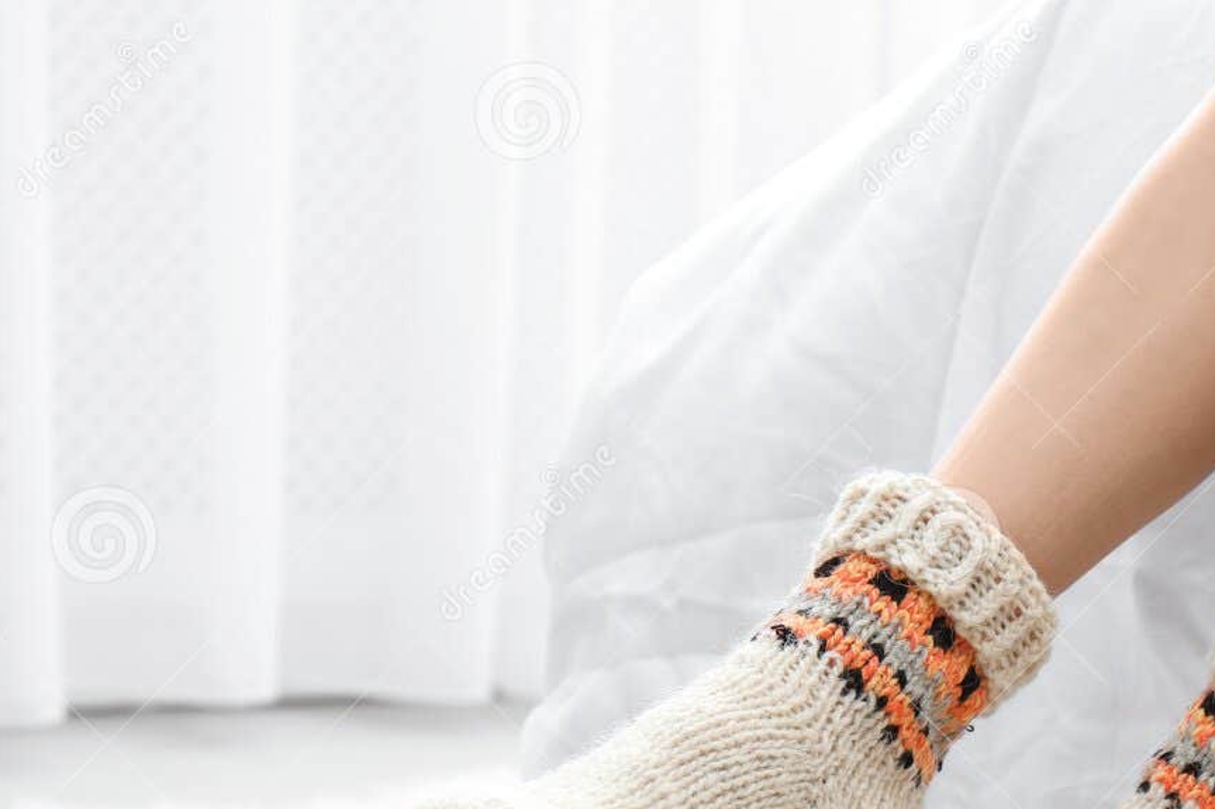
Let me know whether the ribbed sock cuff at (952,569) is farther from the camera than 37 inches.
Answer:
Yes
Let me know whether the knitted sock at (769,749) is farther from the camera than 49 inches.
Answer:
Yes
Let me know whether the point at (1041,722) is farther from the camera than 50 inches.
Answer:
Yes
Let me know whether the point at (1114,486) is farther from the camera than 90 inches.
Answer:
No
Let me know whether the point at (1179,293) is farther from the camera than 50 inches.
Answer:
Yes
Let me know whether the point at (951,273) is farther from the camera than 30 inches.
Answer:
Yes
